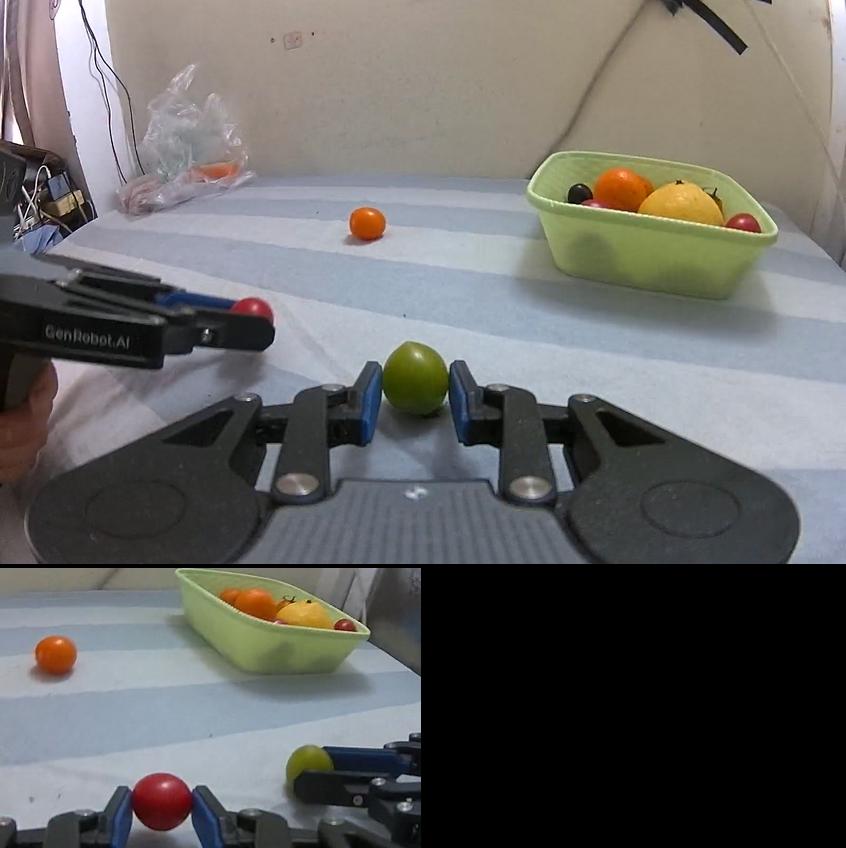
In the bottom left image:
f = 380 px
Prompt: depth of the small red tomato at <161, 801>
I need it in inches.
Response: Roughly 5.6 inches

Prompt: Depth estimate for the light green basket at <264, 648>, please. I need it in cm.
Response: Roughly 31.1 centimeters

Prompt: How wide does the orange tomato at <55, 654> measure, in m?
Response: Roughly 0.032 meters

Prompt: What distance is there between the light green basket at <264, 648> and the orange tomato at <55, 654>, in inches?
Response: Roughly 6.7 inches

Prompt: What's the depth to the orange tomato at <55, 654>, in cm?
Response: Roughly 26.0 centimeters

